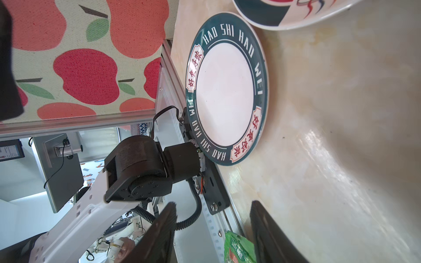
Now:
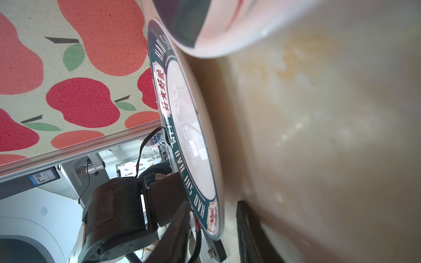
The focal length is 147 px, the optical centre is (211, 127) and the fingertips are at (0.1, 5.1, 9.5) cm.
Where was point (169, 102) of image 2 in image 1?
[196, 80]
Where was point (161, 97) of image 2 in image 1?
[190, 75]
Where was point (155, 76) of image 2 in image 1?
[191, 56]
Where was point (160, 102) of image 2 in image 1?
[187, 80]
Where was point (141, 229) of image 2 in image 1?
[164, 175]
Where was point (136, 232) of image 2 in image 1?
[161, 176]
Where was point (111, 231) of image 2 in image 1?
[145, 169]
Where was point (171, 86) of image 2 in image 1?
[205, 64]
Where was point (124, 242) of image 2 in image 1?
[153, 180]
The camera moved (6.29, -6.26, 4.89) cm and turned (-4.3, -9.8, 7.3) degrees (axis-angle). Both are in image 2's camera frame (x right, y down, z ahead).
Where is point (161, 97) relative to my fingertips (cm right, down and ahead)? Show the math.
Match in image 1: (190, 75)
Lens distortion: small
Corrected for the turn = (190, 75) rotated by (4.3, 9.8, -7.3) degrees = (208, 65)
Shift in x = 208 - 161 = 47 px
Pixels from centre = 208 - 211 = -3 px
Depth = (focal length * move right - pixels from centre * move ahead) / shift = (147 * 6.29 - (-3) * 4.89) / 47 = (924.63 - (-14.67)) / 47 = 939.3 / 47 = 20.0 cm
Right of the camera ~ -6.7 cm
Down from the camera ~ -3.8 cm
Offset = (right, down, depth) - fingertips = (-6.7, -3.8, 20.0) - (0.1, 5.1, 9.5) = (-6.8, -8.9, 10.5) cm
Between the fingers? no
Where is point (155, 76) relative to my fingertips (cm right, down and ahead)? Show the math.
Match in image 1: (191, 56)
Lens distortion: small
Corrected for the turn = (191, 56) rotated by (4.3, 9.8, -7.3) degrees = (206, 45)
Shift in x = 206 - 155 = 51 px
Pixels from centre = 206 - 211 = -5 px
Depth = (focal length * move right - pixels from centre * move ahead) / shift = (147 * 6.29 - (-5) * 4.89) / 51 = (924.63 - (-24.45)) / 51 = 949.08 / 51 = 18.6 cm
Right of the camera ~ -7.0 cm
Down from the camera ~ -6.0 cm
Offset = (right, down, depth) - fingertips = (-7.0, -6.0, 18.6) - (0.1, 5.1, 9.5) = (-7.1, -11.1, 9.1) cm
Between the fingers? no
